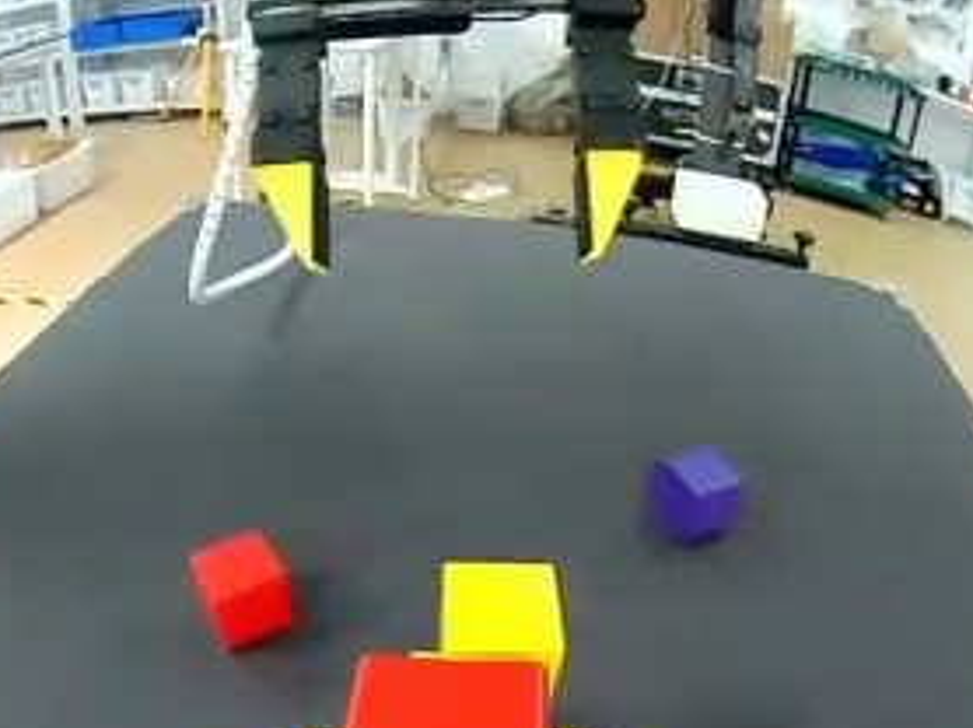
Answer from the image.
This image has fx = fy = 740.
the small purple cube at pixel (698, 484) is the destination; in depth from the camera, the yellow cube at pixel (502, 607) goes farther
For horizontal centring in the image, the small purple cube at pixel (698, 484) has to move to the left.
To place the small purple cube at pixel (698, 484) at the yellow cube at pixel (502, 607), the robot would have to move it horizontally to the left in the image.
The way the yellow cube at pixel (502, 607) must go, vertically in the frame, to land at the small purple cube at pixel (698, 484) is up.
